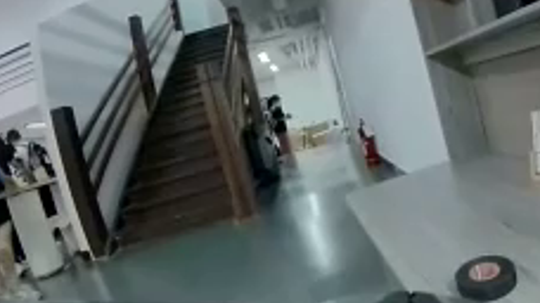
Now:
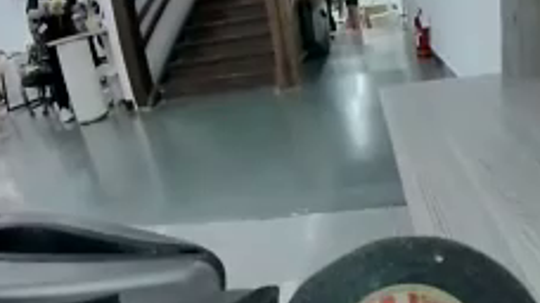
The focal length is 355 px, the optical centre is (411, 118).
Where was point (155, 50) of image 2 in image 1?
[106, 198]
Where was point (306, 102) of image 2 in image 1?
[265, 229]
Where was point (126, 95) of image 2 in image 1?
[81, 246]
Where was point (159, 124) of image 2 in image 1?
[118, 273]
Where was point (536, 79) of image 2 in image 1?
[479, 157]
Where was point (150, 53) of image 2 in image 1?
[101, 200]
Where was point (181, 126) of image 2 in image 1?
[140, 273]
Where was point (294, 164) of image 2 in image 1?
[271, 289]
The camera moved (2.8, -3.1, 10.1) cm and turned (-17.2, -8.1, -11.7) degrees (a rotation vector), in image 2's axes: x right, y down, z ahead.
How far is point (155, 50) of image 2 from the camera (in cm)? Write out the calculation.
Match in image 1: (106, 198)
Lens distortion: too large to triangulate
Depth by eye ≈ 285.6 cm
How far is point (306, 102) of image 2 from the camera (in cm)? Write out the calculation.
Match in image 1: (265, 229)
Lens distortion: too large to triangulate
Depth by eye ≈ 240.5 cm
